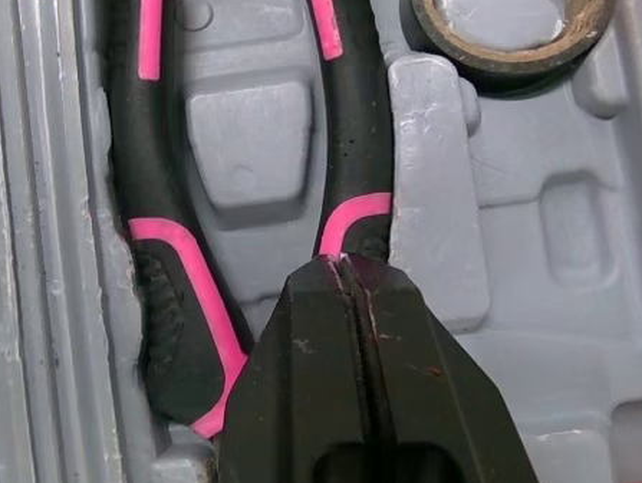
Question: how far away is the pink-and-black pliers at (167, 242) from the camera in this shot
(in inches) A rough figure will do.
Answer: It's 4 inches away.

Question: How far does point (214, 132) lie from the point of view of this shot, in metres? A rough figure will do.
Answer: It's about 0.12 metres away.

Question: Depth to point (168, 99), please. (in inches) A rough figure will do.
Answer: Depth: 4 inches.

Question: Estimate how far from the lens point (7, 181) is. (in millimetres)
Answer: Looks like 104 millimetres.

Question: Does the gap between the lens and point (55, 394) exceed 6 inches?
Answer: no

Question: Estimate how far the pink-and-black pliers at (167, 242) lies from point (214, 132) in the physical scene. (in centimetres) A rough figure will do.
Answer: Estimated: 3 centimetres.

